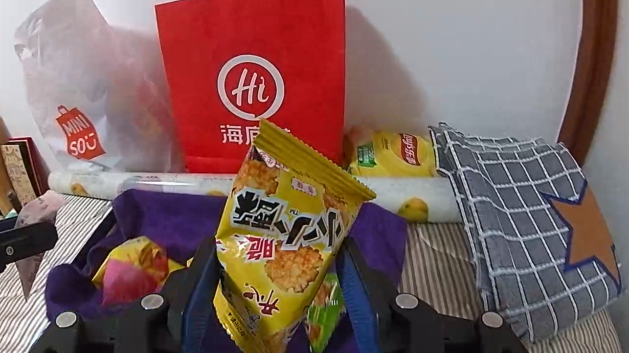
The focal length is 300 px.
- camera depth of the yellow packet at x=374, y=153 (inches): 16.3
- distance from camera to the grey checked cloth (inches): 10.1
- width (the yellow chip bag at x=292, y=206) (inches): 1.6
